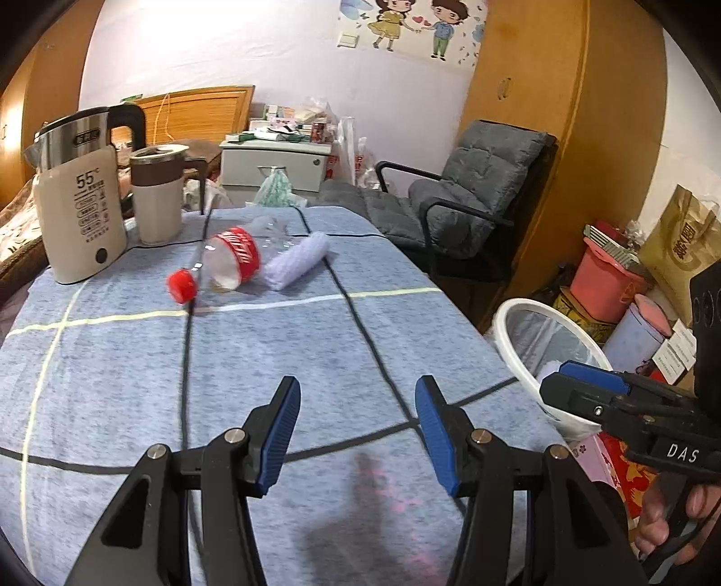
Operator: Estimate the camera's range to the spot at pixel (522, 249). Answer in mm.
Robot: Approximately 720 millimeters
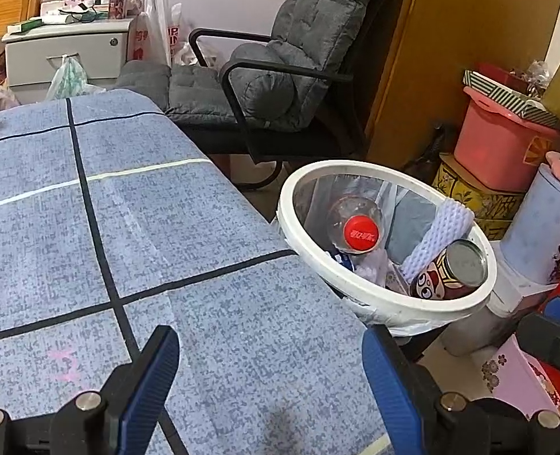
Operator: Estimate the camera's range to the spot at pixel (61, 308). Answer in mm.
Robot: Approximately 188 millimeters
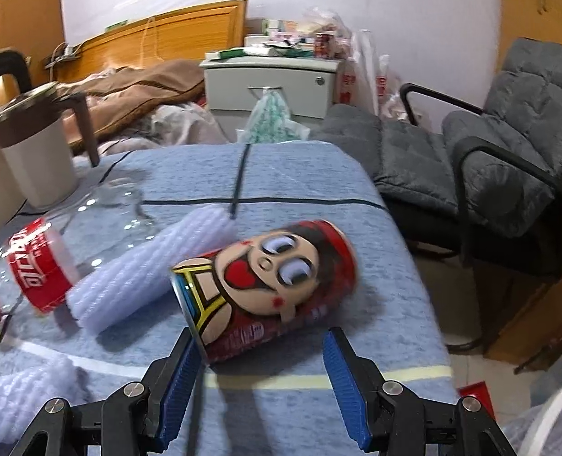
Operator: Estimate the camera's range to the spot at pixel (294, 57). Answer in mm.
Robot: Approximately 753 millimeters
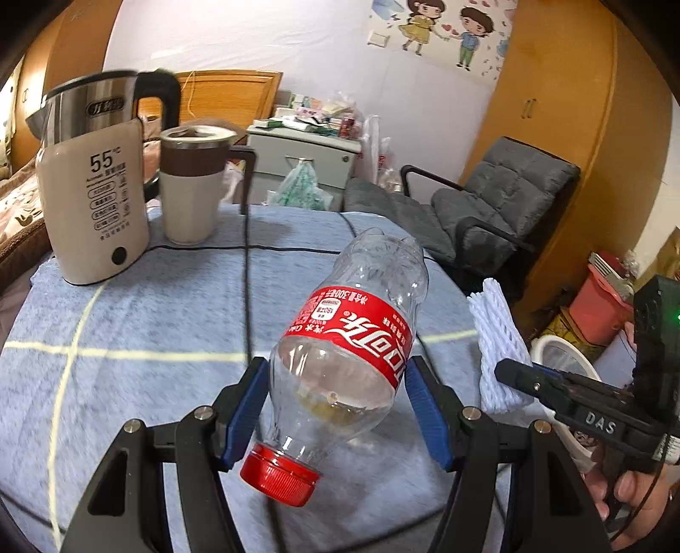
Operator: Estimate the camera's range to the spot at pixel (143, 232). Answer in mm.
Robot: Approximately 243 millimeters
